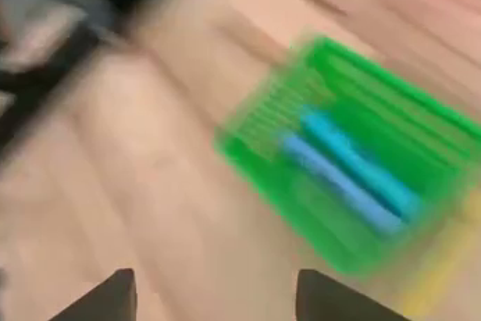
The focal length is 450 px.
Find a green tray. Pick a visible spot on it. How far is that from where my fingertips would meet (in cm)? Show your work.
Where the fingertips would meet: at (219, 289), depth ≈ 10.9 cm
Green tray: at (426, 142), depth ≈ 30.2 cm
Ahead = object depth - fingertip depth = 30.2 - 10.9 = 19.3 cm
Right of the fingertips ≈ 15.9 cm
Down from the fingertips ≈ -6.6 cm
Distance = √(ahead² + right² + down²) = √(19.3² + 15.9² + (-6.6)²) = 25.9 cm
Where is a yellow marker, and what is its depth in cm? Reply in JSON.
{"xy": [456, 238], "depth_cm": 28.7}
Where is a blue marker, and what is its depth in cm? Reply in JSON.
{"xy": [405, 202], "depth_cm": 29.2}
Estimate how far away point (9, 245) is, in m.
0.562
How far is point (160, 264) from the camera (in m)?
0.417
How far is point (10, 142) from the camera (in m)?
0.632
